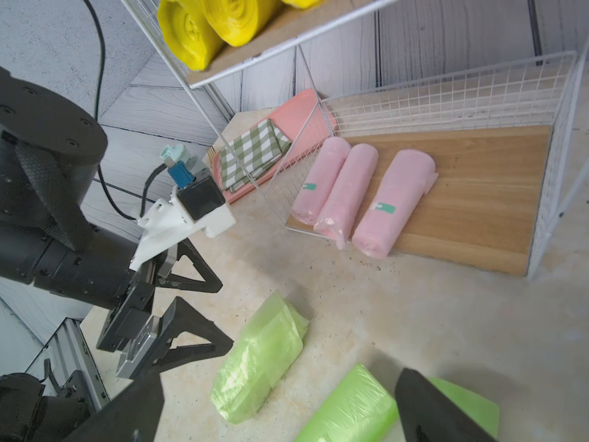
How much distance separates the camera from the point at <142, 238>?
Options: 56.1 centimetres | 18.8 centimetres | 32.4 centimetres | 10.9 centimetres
18.8 centimetres

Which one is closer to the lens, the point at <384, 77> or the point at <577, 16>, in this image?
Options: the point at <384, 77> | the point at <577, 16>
the point at <577, 16>

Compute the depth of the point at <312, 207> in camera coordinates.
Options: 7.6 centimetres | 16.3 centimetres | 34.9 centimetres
34.9 centimetres

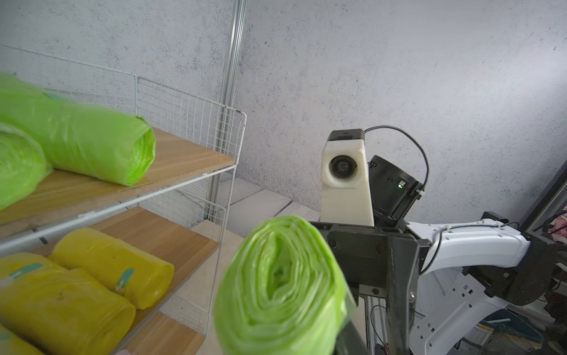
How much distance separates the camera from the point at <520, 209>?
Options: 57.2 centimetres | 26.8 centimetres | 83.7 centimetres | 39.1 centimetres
57.2 centimetres

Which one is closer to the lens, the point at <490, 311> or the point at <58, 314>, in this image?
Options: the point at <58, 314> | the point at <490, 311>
the point at <58, 314>

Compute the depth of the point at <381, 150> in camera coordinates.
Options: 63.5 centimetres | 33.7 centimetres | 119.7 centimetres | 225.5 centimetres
63.5 centimetres

